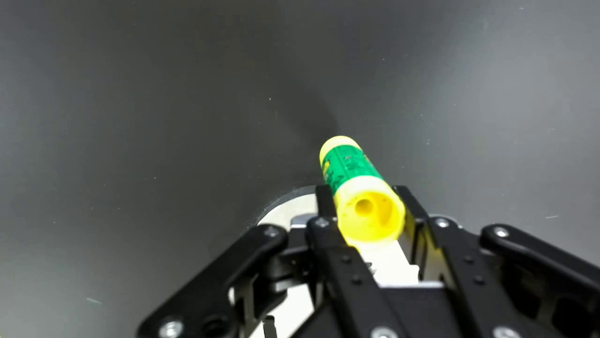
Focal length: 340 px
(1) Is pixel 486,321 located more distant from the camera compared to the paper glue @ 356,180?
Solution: No.
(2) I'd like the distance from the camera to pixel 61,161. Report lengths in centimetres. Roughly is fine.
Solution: 29
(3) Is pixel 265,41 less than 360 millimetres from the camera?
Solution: Yes.
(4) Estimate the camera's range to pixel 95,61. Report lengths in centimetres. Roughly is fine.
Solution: 27
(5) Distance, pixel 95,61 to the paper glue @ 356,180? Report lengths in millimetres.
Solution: 231
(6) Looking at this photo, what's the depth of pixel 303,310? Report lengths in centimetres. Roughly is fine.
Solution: 31
